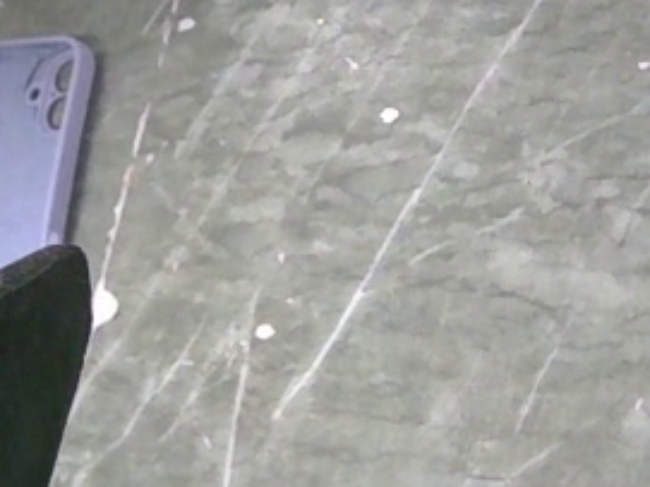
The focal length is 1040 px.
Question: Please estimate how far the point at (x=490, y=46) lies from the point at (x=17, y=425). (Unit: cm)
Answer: approx. 28.6 cm

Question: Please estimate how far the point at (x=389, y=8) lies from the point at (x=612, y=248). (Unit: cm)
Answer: approx. 13.3 cm

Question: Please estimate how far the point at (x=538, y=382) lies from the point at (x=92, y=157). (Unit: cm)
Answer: approx. 22.4 cm

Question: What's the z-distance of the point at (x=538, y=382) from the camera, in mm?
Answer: approx. 351 mm

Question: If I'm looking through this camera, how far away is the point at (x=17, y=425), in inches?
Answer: approx. 5.2 in

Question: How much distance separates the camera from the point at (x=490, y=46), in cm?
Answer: approx. 38.2 cm

